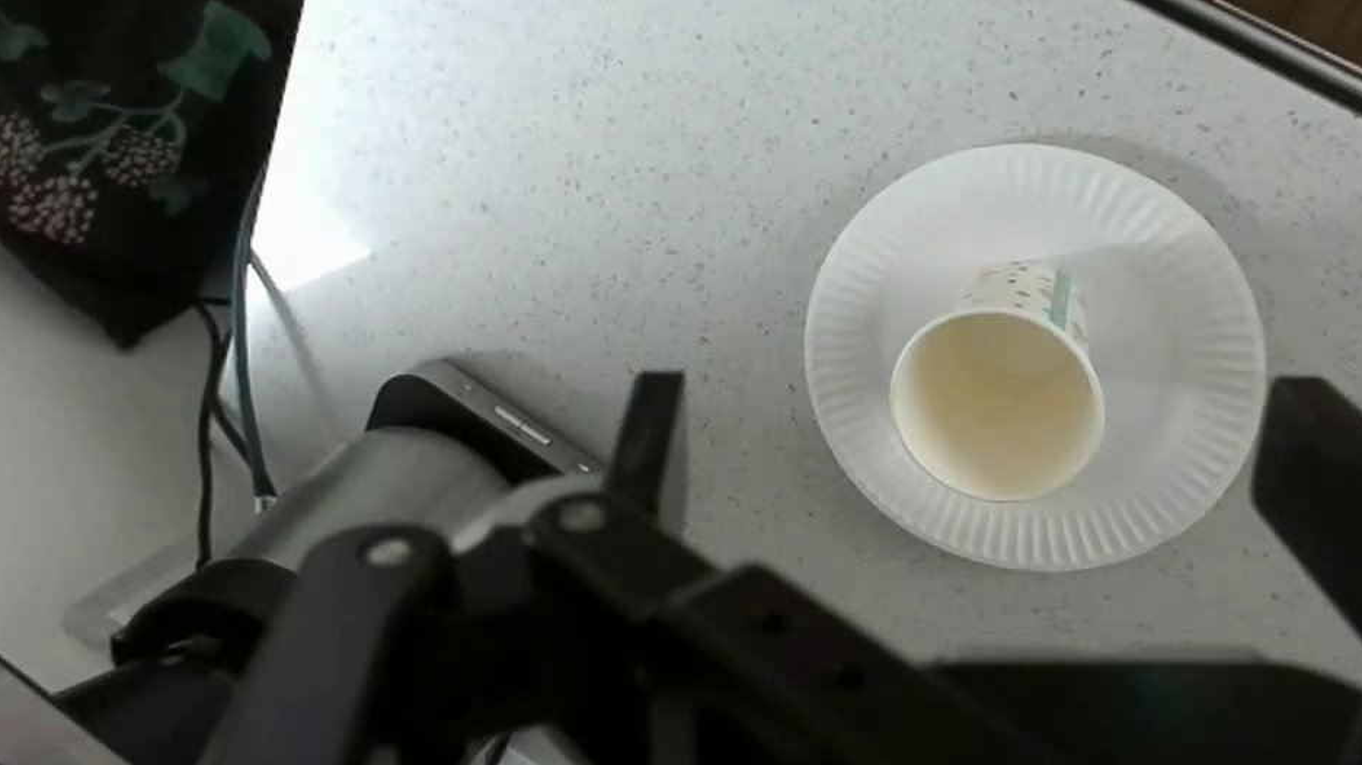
1. Determine the physical width of the white paper plate. Use cm. Roughly is fine. Tell me briefly.
Looks like 22 centimetres.
2. If I'm looking through this camera, how far away is the speckled paper cup in cm? Roughly is fine. Tell me briefly.
That's 48 centimetres.
